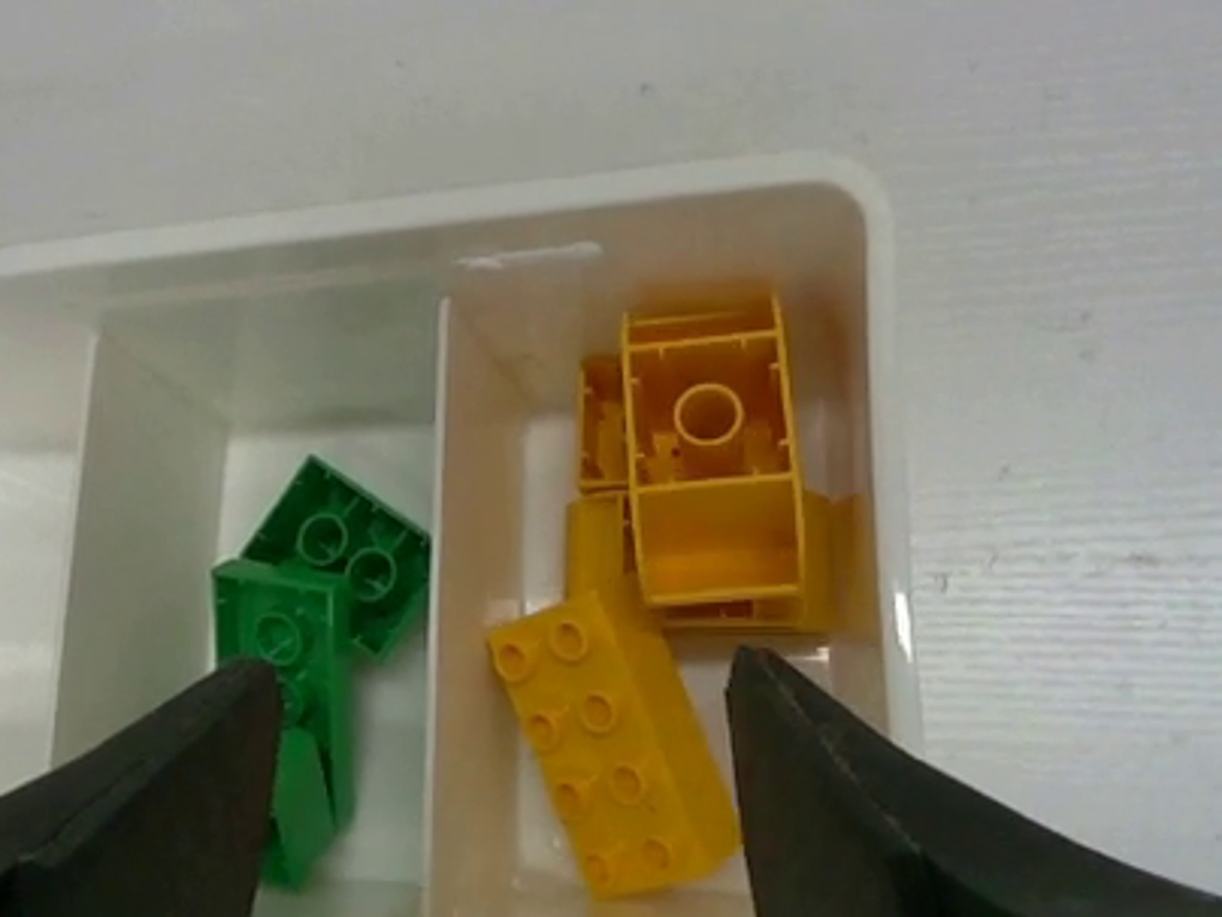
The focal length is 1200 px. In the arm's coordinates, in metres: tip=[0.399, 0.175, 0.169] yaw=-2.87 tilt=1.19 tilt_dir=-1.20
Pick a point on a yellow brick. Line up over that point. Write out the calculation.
Yellow brick: pixel (609, 721)
Going straight down, the gripper lands at: (651, 764)
Offset right in the picture ≈ -0.008 m
Offset up in the picture ≈ 0.008 m
Picture right, in the arm's axes = (cos(yaw), sin(yaw)) = (cos(-2.87), sin(-2.87)) = (-0.963, -0.268)
Picture up, in the arm's axes = (-sin(yaw), cos(yaw)) = (0.268, -0.963)
Move = offset right * picture right + offset up * picture up = -0.008 * (-0.963, -0.268) + 0.008 * (0.268, -0.963) = (0.010, -0.006) m
Goal = tip + move = (0.399, 0.175) + (0.010, -0.006) = (0.409, 0.169) m
Distance to move = sqrt(0.010^2 + (-0.006)^2) = 0.012 m
Already lined up (within 0.02 m)? 0.012 < 0.02, so yes
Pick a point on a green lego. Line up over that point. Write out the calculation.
Green lego: pixel (328, 525)
Going straight down, the gripper lands at: (651, 764)
Offset right in the picture ≈ -0.079 m
Offset up in the picture ≈ 0.062 m
Picture right, in the arm's axes = (cos(yaw), sin(yaw)) = (cos(-2.87), sin(-2.87)) = (-0.963, -0.268)
Picture up, in the arm's axes = (-sin(yaw), cos(yaw)) = (0.268, -0.963)
Move = offset right * picture right + offset up * picture up = -0.079 * (-0.963, -0.268) + 0.062 * (0.268, -0.963) = (0.093, -0.039) m
Goal = tip + move = (0.399, 0.175) + (0.093, -0.039) = (0.492, 0.136) m
Distance to move = sqrt(0.093^2 + (-0.039)^2) = 0.101 m
Already lined up (within 0.02 m)? 0.101 >= 0.02, so no
